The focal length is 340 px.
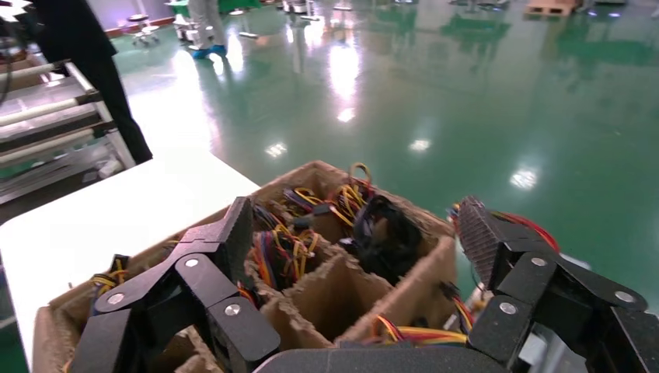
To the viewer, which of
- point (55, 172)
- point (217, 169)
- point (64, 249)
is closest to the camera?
point (64, 249)

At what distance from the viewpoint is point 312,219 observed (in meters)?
0.474

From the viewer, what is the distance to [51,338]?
327 mm

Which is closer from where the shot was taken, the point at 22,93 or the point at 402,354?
the point at 402,354

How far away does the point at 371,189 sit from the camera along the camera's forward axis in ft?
1.556

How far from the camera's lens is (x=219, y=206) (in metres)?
0.832

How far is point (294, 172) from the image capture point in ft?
1.760

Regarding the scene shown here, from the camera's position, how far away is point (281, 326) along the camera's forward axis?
1.212 ft

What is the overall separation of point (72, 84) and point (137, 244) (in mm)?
1019

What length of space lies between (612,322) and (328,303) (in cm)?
35.1

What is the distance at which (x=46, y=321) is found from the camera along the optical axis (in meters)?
0.343

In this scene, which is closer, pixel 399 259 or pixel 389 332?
pixel 389 332

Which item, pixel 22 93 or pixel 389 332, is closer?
pixel 389 332

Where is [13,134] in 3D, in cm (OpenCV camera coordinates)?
(-105.0, -18.6, 110.8)

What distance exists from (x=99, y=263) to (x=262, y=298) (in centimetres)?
52.6

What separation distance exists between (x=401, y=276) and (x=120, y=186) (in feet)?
2.828

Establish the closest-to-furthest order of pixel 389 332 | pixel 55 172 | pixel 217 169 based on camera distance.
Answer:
pixel 389 332
pixel 217 169
pixel 55 172

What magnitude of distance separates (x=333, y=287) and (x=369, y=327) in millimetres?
94

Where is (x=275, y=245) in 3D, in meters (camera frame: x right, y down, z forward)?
(-0.066, 0.065, 0.400)

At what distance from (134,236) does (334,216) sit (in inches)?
21.32

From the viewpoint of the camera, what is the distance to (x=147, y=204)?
863mm

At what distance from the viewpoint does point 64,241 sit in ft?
2.562

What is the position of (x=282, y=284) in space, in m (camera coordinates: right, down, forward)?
(-0.057, 0.109, 0.390)
